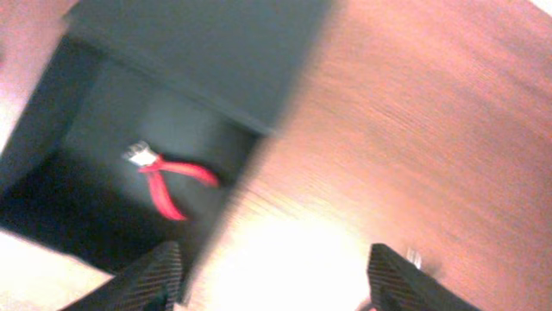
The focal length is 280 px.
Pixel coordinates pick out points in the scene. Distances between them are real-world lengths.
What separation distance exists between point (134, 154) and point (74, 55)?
0.11 m

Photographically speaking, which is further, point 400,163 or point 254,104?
point 400,163

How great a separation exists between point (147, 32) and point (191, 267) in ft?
0.85

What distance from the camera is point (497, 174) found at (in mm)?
393

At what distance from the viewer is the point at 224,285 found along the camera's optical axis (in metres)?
0.35

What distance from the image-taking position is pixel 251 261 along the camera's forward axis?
354 mm

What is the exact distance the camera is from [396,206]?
14.78 inches

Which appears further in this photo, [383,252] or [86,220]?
[86,220]

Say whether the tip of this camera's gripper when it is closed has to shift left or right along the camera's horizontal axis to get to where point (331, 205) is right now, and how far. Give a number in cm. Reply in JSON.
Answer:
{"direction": "right", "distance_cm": 7.5}

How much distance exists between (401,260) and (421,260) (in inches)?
14.71

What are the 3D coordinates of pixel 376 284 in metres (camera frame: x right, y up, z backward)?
(0.032, -0.041, -0.087)

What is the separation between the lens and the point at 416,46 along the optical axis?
360mm

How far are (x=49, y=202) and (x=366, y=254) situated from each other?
38.9 centimetres

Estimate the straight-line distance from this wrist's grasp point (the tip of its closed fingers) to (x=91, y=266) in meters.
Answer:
0.24

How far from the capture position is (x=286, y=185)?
351 millimetres

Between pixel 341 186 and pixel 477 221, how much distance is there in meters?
0.21

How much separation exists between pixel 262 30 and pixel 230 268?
284 mm

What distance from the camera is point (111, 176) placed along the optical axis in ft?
1.05

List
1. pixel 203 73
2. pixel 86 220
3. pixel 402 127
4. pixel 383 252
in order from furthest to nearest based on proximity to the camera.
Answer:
1. pixel 402 127
2. pixel 86 220
3. pixel 203 73
4. pixel 383 252

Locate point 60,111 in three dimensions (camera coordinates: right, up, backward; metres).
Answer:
(-0.215, 0.044, -0.280)

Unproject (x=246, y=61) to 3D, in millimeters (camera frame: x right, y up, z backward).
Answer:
(-27, 92, -279)

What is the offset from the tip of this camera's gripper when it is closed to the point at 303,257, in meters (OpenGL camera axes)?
(0.039, -0.099, -0.268)

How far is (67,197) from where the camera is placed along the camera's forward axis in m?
0.31

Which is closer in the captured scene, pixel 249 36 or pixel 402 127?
pixel 249 36

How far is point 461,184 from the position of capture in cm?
38.7

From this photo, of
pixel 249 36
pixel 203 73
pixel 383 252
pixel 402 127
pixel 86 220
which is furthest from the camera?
pixel 402 127

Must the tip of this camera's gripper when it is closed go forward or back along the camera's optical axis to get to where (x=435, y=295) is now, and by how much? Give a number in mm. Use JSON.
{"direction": "back", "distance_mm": 34}
